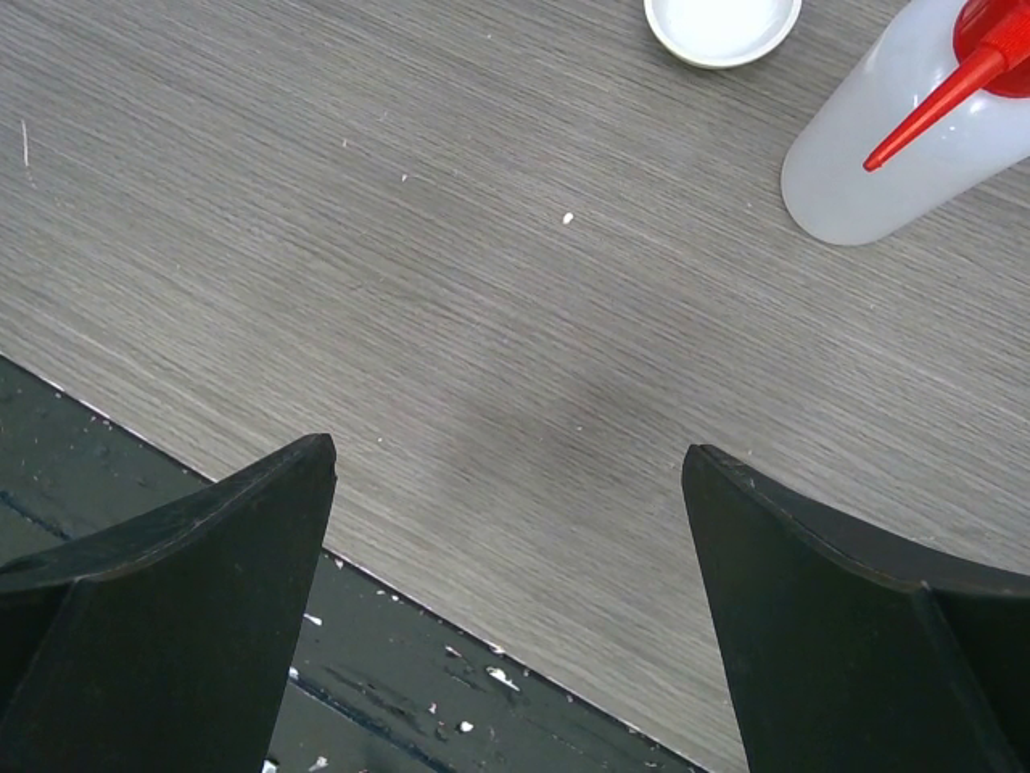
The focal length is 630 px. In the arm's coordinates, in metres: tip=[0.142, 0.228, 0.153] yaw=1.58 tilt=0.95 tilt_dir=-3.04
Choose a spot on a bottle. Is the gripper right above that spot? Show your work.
Bottle: at (913, 81)
Where the gripper would land: (549, 447)
Gap right in the picture ≈ 0.113 m
Gap up in the picture ≈ 0.109 m
Picture right, in the arm's axes = (cos(yaw), sin(yaw)) = (cos(1.58), sin(1.58)) = (-0.009, 1.000)
Picture up, in the arm's axes = (-sin(yaw), cos(yaw)) = (-1.000, -0.009)
Move = gap right × picture right + gap up × picture up = 0.113 × (-0.009, 1.000) + 0.109 × (-1.000, -0.009) = (-0.110, 0.112) m
New position = tip + move = (0.142, 0.228) + (-0.110, 0.112) = (0.032, 0.340) m
Length of the move = √((-0.110)² + 0.112²) = 0.157 m
Lined up (within 0.02 m)? 0.157 ≥ 0.02, so no
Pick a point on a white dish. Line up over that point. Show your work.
White dish: at (710, 33)
Where the gripper would land: (549, 447)
Gap right in the picture ≈ 0.073 m
Gap up in the picture ≈ 0.183 m
Picture right, in the arm's axes = (cos(yaw), sin(yaw)) = (cos(1.58), sin(1.58)) = (-0.009, 1.000)
Picture up, in the arm's axes = (-sin(yaw), cos(yaw)) = (-1.000, -0.009)
Move = gap right × picture right + gap up × picture up = 0.073 × (-0.009, 1.000) + 0.183 × (-1.000, -0.009) = (-0.184, 0.071) m
New position = tip + move = (0.142, 0.228) + (-0.184, 0.071) = (-0.042, 0.299) m
Length of the move = √((-0.184)² + 0.071²) = 0.197 m
Lined up before the move (within 0.02 m)? 0.197 ≥ 0.02, so no
